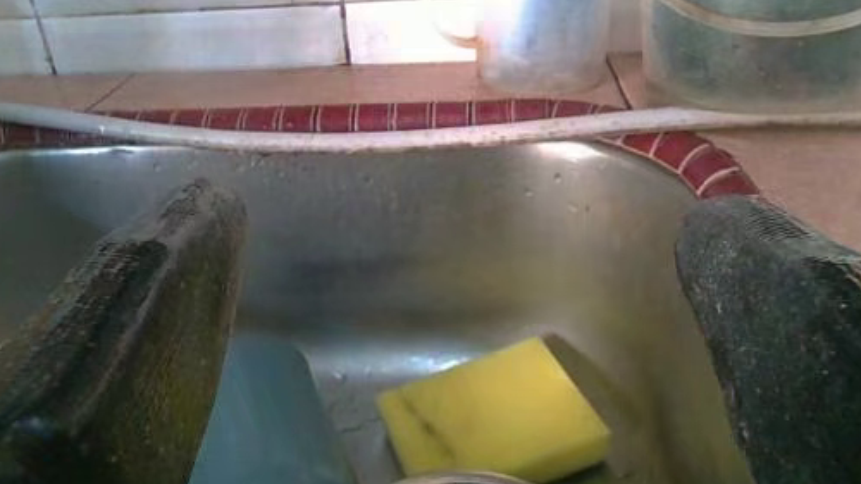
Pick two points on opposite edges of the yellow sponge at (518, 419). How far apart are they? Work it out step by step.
Actual size ≈ 9.3 cm
Edges: (399, 462), (583, 396)
Size in pixels = √((583 − 399)² + (462 − 396)²) = 195 px
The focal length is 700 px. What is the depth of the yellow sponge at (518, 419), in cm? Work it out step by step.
Depth = focal length × actual size / size in pixels = 700 × 9.3 / 195 = 33.4 cm
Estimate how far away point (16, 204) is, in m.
0.359
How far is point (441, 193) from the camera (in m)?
0.337
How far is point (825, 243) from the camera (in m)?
0.080
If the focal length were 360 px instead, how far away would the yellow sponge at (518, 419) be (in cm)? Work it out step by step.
Depth = focal length × actual size / size in pixels = 360 × 9.3 / 195 = 17.2 cm
